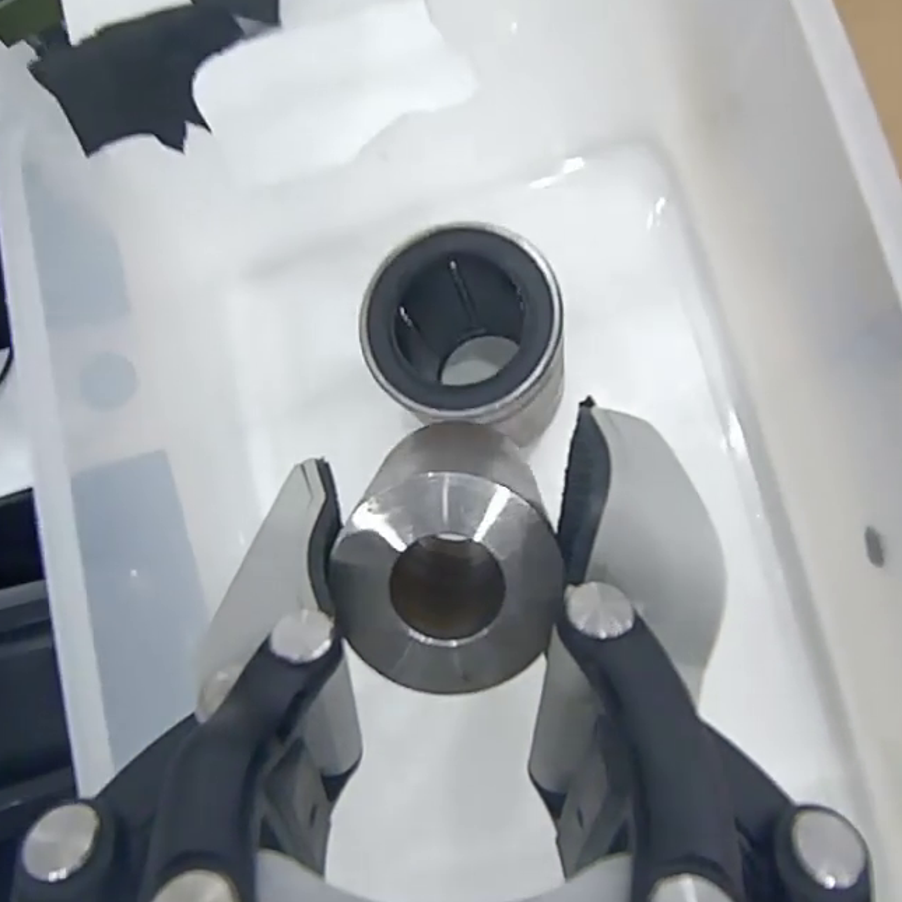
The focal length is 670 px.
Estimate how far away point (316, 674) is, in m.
0.08
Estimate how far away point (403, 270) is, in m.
0.17
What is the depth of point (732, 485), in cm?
21.5
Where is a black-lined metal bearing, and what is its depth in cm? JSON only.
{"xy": [463, 333], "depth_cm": 20.7}
